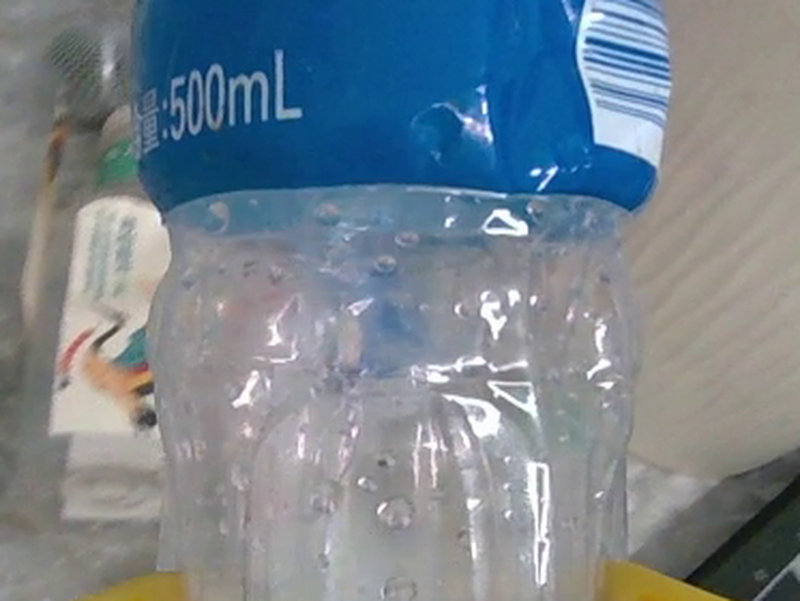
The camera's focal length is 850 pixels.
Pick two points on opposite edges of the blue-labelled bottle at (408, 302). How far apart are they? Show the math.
Physical span ≈ 4.6 cm
Endpoints: (157, 302), (623, 302)
Apparent span = 623 − 157 = 466 px
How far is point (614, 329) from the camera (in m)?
0.084
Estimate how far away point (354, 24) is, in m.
0.071
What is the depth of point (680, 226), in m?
0.330
